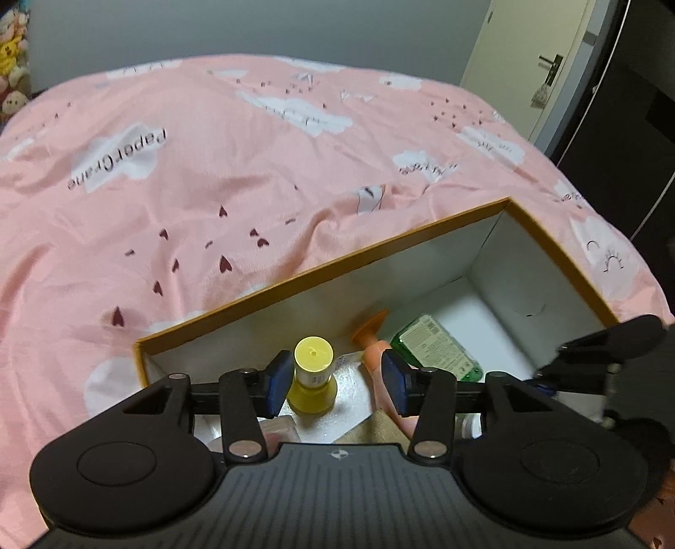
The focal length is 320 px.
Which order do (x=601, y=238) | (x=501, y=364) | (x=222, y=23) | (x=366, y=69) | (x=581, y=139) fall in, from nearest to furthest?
(x=501, y=364) < (x=601, y=238) < (x=366, y=69) < (x=222, y=23) < (x=581, y=139)

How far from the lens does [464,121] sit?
0.776 m

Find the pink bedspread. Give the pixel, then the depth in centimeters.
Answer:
[211, 189], 34.4 centimeters

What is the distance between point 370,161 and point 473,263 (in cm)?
28.0

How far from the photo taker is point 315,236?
279 mm

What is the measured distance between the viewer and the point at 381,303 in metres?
0.254

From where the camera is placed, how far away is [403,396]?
10.3cm

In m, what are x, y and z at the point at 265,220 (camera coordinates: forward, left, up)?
(0.318, 0.078, 0.064)

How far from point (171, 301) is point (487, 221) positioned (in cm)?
27.3

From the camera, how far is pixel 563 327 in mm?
227

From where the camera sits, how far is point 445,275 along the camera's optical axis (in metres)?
0.290

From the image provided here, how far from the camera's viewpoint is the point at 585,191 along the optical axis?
1.500 m

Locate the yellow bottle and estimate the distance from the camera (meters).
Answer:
(314, 371), 0.170 meters

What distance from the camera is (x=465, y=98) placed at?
0.862 metres

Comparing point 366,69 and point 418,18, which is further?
point 418,18

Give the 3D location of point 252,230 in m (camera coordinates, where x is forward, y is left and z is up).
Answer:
(0.296, 0.085, 0.050)

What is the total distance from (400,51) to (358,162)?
6.209ft

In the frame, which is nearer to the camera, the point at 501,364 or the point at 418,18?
the point at 501,364

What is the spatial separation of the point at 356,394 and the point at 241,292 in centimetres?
12.0
